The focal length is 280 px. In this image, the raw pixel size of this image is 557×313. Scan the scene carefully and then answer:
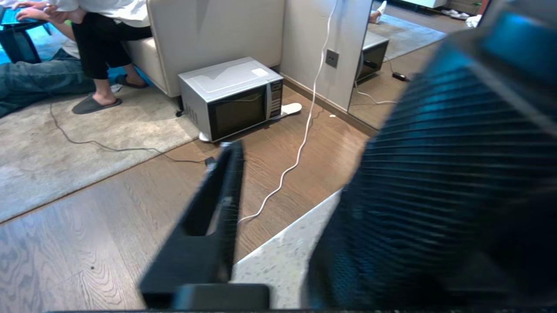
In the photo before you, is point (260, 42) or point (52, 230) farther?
point (260, 42)

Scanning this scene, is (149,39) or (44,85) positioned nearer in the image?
(149,39)

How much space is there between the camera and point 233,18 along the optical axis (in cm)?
157.1

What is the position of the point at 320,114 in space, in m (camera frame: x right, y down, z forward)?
(0.263, -0.293, 1.805)

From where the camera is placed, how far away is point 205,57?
1.594 meters

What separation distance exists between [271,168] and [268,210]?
268 mm

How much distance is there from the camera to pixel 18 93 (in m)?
1.690

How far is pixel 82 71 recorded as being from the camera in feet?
5.866

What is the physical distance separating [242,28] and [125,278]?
1.397 m

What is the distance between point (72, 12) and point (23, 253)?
3.916ft

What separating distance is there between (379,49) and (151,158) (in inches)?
69.51

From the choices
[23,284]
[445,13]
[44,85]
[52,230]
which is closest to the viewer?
[23,284]

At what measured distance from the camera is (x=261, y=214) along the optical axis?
1.242 meters

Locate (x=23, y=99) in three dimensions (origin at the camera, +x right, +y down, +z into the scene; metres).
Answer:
(-1.583, -0.377, 1.730)

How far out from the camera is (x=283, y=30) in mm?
1826

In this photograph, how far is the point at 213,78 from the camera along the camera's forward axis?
5.034 ft

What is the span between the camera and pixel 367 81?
7.134 ft
